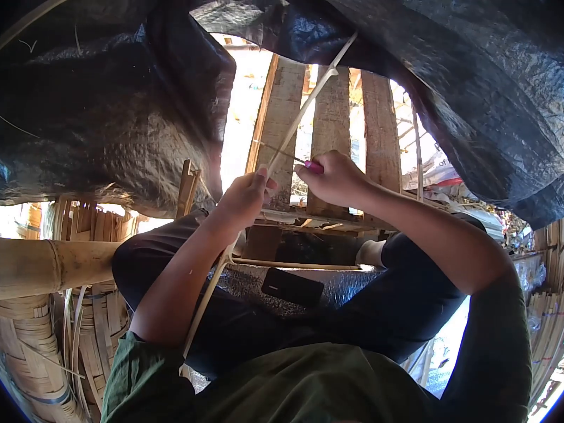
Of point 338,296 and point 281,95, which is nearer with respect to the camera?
point 281,95

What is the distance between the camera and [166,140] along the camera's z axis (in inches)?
22.69

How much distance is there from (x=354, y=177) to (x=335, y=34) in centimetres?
48.7

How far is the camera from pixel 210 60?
20.37 inches

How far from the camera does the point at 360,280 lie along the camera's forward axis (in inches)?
22.31

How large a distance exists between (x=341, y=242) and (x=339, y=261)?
70mm

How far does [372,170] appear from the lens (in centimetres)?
42.4

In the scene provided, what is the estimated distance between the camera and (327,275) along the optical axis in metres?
0.569

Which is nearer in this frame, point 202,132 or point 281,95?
point 281,95

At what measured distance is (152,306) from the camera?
247mm

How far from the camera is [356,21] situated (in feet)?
1.050

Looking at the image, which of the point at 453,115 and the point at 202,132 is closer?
the point at 453,115

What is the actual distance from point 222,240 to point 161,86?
682 mm

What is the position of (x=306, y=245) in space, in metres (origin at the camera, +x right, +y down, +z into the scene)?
(0.091, 0.125, 0.781)

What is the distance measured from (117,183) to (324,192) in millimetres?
473

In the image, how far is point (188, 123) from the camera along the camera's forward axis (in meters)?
0.739

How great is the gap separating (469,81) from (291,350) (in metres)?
0.629

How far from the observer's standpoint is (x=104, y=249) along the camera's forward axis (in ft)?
1.014

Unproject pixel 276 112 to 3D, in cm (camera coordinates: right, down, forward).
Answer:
(-1.2, -22.6, 45.8)

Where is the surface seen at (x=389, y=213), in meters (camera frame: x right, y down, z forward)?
(0.142, 0.003, 0.261)

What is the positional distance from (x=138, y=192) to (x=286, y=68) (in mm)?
513
